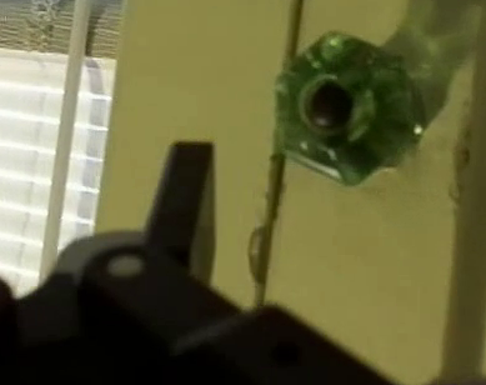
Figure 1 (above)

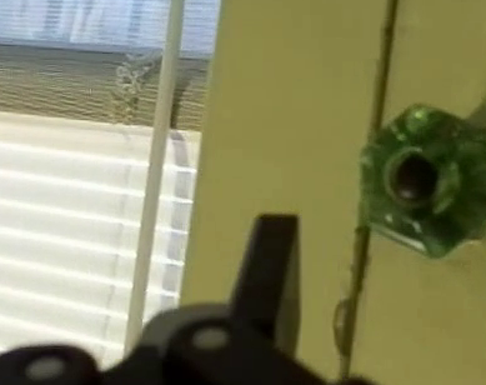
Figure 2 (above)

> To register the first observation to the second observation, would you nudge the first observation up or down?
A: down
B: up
A
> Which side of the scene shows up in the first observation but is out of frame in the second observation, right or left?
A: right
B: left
A
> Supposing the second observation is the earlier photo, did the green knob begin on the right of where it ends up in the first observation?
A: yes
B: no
A
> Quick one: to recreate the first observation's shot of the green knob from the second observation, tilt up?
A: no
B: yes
A
